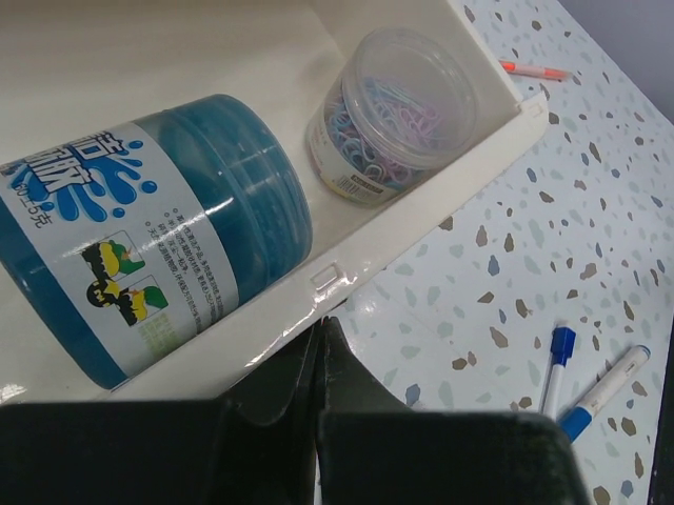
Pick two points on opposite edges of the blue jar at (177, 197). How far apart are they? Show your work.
Physical size ≈ 7.0 cm
Edge pixels: (26, 297), (273, 135)
Size in pixels = √((273 - 26)² + (297 - 135)²) = 295 px
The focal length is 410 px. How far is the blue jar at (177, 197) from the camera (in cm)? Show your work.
Distance from the camera = focal length · physical size / size in pixels = 410 · 7.0 / 295 = 9.7 cm
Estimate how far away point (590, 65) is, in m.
0.52
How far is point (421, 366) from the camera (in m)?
0.28
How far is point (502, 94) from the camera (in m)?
0.17
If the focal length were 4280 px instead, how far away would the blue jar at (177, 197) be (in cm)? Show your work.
Distance from the camera = focal length · physical size / size in pixels = 4280 · 7.0 / 295 = 101.6 cm
